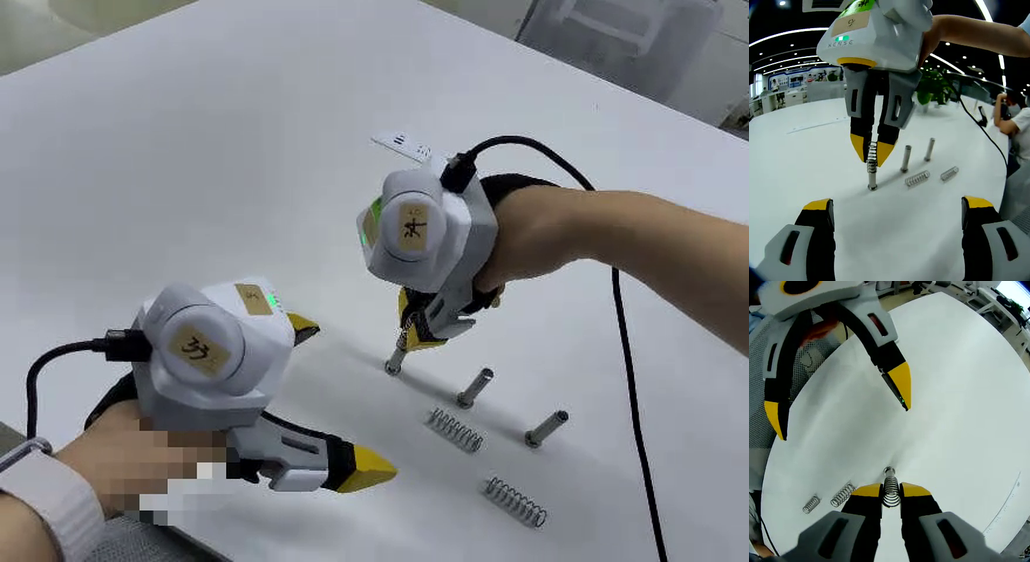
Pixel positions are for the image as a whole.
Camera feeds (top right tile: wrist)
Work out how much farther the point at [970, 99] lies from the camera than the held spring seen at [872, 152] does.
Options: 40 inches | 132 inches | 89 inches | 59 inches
40 inches
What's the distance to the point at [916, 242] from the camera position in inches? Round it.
5 inches
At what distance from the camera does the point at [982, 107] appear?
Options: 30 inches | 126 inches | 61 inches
30 inches
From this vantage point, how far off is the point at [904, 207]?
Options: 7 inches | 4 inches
7 inches
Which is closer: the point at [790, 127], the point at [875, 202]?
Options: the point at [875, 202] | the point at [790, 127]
the point at [875, 202]
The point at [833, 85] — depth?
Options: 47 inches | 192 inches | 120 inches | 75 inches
47 inches
